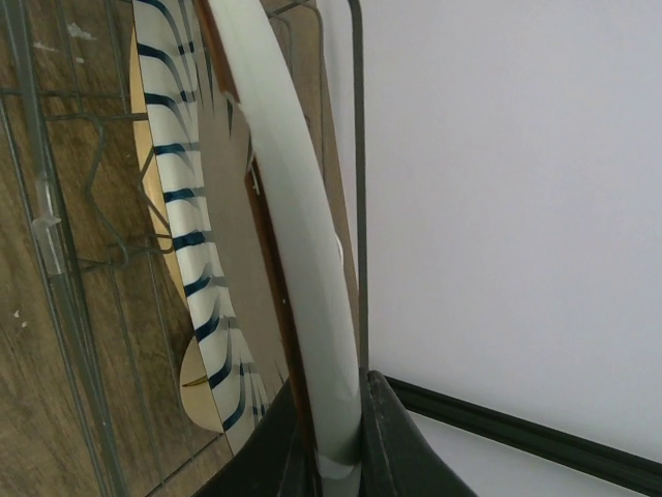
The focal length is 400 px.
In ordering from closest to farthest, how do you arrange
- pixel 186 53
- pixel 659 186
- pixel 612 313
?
pixel 186 53
pixel 659 186
pixel 612 313

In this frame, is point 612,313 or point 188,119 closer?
point 188,119

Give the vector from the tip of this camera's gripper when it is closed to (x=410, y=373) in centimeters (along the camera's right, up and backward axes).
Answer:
(12.8, -16.5, -54.8)

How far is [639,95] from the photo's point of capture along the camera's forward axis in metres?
0.343

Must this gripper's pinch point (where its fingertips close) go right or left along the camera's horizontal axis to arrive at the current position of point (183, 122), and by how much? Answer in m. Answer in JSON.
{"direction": "left", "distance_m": 0.069}

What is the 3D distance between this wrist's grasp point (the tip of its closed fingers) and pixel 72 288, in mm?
251

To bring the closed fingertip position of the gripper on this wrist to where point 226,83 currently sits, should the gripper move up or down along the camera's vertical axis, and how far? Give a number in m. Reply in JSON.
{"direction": "up", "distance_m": 0.058}

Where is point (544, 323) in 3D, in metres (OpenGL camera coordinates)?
(0.259, -0.090, -0.481)

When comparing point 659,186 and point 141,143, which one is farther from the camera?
point 659,186

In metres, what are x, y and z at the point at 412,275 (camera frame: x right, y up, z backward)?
(0.115, -0.038, -0.558)

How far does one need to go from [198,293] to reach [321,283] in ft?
0.505

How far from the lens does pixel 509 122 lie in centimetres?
40.9

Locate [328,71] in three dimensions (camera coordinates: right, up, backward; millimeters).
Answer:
(-1, 217, -495)

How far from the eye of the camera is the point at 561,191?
0.409 metres

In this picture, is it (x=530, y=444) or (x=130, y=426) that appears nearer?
(x=130, y=426)

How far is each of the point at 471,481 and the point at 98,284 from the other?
0.519m

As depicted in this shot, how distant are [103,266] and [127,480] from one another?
0.593ft

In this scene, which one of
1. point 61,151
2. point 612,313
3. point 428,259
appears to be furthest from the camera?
point 428,259

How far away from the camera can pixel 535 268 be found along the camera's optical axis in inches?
18.06

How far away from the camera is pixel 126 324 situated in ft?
1.027

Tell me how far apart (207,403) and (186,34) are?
0.284m

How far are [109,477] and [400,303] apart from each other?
0.406 m

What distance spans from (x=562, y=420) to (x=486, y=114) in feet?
1.339

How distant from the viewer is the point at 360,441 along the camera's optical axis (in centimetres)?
7.0

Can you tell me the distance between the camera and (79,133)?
26.9 centimetres

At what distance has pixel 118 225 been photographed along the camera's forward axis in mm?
299

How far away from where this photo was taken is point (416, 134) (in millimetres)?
469
